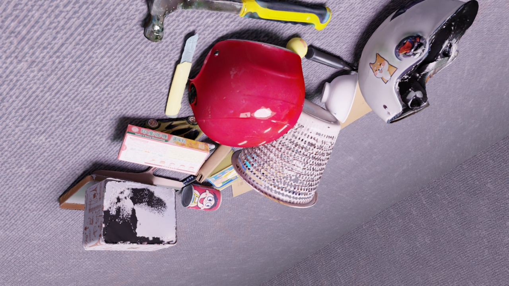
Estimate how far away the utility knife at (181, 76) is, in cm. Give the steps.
Edge pixels: (191, 36), (170, 117)
Real size across the line of sight ≈ 14.8 cm
Apparent size = √((191 − 170)² + (117 − 36)²) = 84 px
Focal length ≈ 360 px
Distance = focal length × real size ÷ apparent size = 360 × 14.8 ÷ 84 = 63.4 cm
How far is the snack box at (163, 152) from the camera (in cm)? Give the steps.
Edge pixels: (122, 141), (205, 160)
Real size across the line of sight ≈ 16.1 cm
Apparent size = √((205 − 122)² + (160 − 141)²) = 85 px
Distance = focal length × real size ÷ apparent size = 360 × 16.1 ÷ 85 = 68.2 cm
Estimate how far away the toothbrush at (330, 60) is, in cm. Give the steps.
Edge pixels: (306, 53), (355, 69)
Real size across the line of sight ≈ 11.3 cm
Apparent size = √((355 − 306)² + (69 − 53)²) = 52 px
Distance = focal length × real size ÷ apparent size = 360 × 11.3 ÷ 52 = 78.2 cm
